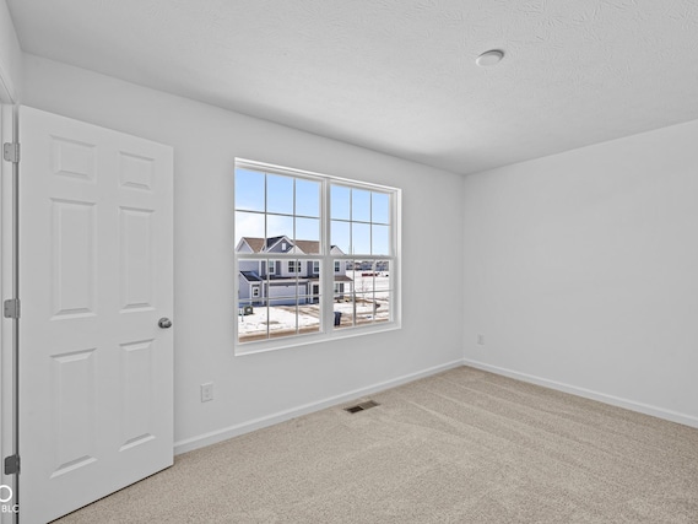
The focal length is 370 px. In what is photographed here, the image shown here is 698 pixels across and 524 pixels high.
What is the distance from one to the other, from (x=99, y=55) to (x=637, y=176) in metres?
4.20

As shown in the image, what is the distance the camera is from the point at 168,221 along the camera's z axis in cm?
234

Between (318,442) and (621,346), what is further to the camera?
(621,346)

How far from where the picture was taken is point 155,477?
7.40 ft

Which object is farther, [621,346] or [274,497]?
[621,346]

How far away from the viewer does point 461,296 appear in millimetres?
4761

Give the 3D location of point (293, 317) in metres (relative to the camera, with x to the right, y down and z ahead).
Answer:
(-0.49, 0.49, 3.28)

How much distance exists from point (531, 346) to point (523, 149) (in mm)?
2120

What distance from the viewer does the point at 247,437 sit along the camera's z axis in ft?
9.18

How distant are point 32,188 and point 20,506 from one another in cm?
158

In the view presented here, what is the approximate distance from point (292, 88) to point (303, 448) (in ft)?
8.19

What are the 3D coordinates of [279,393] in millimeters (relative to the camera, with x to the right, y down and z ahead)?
(-582, 1095, 3066)

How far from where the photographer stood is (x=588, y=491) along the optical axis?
2145mm

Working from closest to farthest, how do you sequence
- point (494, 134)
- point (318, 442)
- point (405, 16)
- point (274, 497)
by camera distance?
point (405, 16)
point (274, 497)
point (318, 442)
point (494, 134)

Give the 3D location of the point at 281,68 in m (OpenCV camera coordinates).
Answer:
(-0.40, -1.16, 2.21)

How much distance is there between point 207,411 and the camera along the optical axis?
2687 millimetres

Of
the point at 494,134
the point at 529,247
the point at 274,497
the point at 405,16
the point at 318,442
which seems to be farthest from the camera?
the point at 529,247

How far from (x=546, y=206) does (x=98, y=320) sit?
410 cm

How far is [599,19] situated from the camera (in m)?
1.76

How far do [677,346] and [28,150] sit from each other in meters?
4.71

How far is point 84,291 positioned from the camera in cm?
201

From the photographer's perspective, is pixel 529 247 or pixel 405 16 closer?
pixel 405 16

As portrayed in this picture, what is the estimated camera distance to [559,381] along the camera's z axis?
3.84 metres
